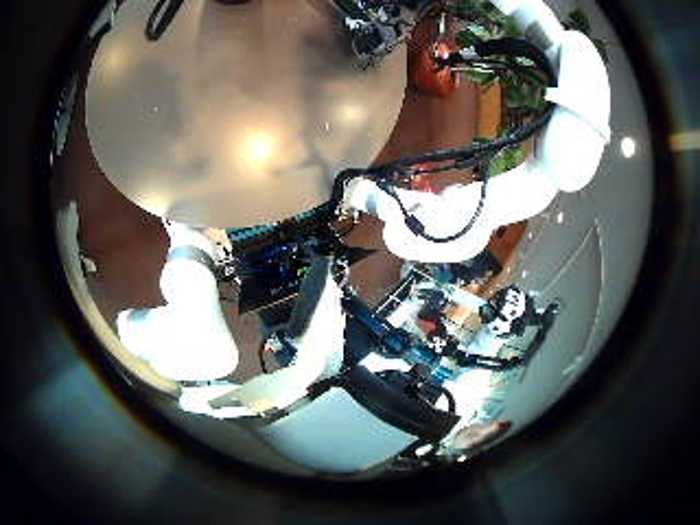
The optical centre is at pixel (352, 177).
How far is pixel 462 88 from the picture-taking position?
3.02 m

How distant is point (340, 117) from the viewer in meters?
0.39

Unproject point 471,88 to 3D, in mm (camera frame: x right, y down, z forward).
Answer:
(3219, -2429, 3519)

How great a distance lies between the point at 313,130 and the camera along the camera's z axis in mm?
352

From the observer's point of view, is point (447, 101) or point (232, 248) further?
point (447, 101)

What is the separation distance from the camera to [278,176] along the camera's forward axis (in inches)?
12.70

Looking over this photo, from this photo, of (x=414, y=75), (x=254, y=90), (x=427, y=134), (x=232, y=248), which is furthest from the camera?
(x=427, y=134)

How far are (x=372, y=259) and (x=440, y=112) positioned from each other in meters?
2.47

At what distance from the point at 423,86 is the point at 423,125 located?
1.924 ft

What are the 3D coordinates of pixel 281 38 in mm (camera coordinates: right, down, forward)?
(-145, -281, 251)

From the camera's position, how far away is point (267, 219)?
32.5cm

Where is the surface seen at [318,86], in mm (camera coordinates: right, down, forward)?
(-77, -202, 333)

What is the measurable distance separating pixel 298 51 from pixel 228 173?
0.28 m

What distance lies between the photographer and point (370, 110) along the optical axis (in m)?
0.45

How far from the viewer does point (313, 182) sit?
1.250ft

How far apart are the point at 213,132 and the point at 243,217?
17.2 cm

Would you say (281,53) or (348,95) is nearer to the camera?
(281,53)

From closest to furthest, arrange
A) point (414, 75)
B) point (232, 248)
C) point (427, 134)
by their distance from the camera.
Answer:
point (232, 248) < point (414, 75) < point (427, 134)

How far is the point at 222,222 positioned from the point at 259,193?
9.5 centimetres

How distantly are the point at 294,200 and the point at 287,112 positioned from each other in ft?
0.62

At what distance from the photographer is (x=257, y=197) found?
0.986 feet

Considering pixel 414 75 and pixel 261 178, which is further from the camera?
pixel 414 75

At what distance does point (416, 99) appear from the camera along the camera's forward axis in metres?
1.89
